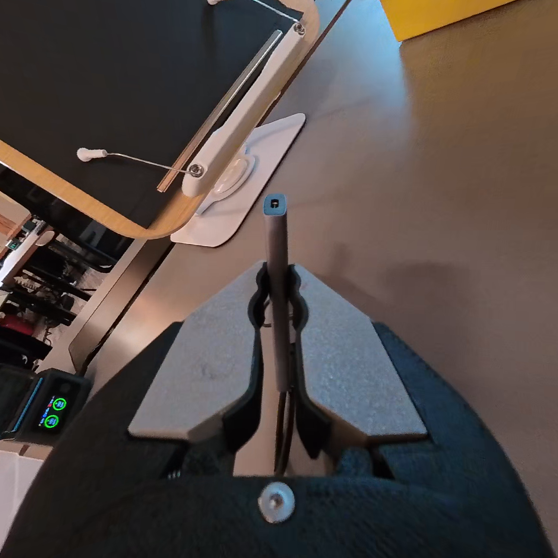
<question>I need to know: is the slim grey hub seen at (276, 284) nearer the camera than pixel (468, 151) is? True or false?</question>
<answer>True</answer>
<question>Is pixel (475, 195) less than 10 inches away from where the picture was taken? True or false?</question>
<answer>True</answer>
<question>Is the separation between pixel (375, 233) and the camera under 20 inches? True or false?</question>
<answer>True</answer>
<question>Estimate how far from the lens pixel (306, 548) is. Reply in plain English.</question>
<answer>Around 1.7 inches.</answer>
